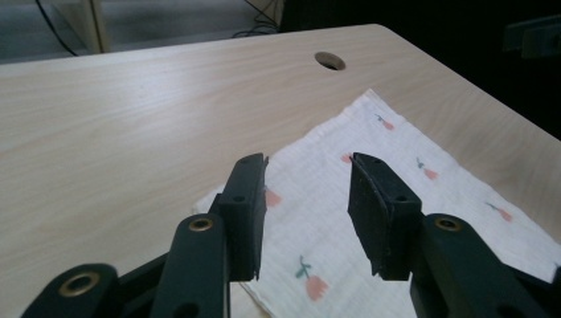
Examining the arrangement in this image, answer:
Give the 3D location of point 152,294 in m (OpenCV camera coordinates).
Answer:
(-0.027, 0.029, 0.061)

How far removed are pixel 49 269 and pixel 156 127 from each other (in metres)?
0.131

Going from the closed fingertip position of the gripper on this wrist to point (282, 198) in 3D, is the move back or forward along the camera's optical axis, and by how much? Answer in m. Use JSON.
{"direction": "forward", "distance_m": 0.128}

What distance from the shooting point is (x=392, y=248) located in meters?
0.074

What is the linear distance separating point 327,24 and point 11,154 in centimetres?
134.3

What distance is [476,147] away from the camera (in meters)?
0.373

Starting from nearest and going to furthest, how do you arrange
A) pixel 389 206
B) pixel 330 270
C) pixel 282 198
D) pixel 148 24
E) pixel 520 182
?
pixel 389 206, pixel 330 270, pixel 282 198, pixel 520 182, pixel 148 24

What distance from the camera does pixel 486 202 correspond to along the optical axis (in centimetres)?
30.6

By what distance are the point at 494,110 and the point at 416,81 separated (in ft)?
0.449

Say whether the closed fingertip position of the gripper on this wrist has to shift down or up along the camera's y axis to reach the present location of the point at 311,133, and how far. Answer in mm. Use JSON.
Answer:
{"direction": "up", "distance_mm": 35}

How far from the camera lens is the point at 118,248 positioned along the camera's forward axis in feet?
0.600

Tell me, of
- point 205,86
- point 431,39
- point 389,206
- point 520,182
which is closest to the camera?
point 389,206

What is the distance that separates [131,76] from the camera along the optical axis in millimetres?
292

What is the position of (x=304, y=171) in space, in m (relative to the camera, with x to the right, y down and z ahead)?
(0.023, 0.011, 0.267)

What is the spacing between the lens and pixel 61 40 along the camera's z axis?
1232 mm

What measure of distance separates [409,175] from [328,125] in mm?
101

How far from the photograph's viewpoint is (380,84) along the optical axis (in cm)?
41.9

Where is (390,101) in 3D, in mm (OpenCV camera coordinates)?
(151, -79, 394)

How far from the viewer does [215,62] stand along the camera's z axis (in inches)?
13.58

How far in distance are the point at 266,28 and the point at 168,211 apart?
191.9 centimetres

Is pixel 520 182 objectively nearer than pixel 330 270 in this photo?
No

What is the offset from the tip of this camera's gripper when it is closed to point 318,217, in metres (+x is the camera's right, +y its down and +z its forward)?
(0.021, 0.041, 0.124)

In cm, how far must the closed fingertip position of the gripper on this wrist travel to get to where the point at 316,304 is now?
12.0

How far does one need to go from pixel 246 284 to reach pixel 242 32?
1808 mm

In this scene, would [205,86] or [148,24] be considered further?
[148,24]

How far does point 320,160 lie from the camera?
282mm

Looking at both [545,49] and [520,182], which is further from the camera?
[520,182]
